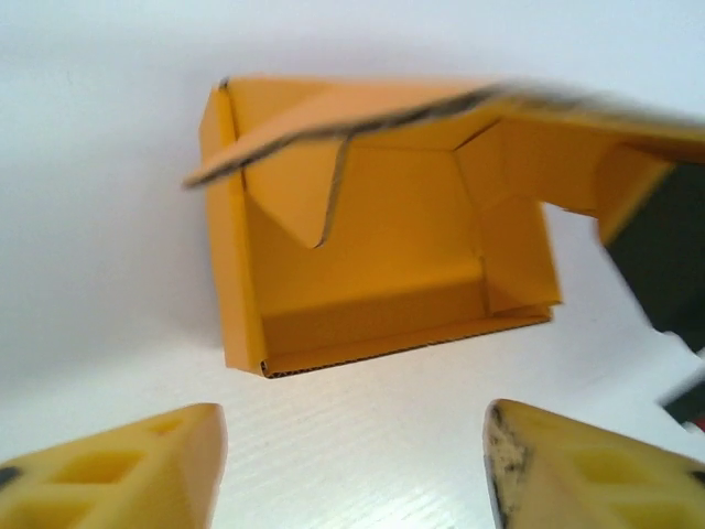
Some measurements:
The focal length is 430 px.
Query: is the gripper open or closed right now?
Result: it's open, with its two fingers spread apart.
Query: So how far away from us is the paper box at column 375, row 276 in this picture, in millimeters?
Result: 220
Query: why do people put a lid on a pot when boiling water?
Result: a lid keeps the heat in, so the water boils faster.
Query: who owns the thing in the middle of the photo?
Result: can't tell from a photo
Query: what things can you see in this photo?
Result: there's an open orange cardboard box on a white surface, two yellow gripper fingers and something dark at the right edge.
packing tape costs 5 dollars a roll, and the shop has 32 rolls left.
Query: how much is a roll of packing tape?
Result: a roll of packing tape costs 5 dollars.
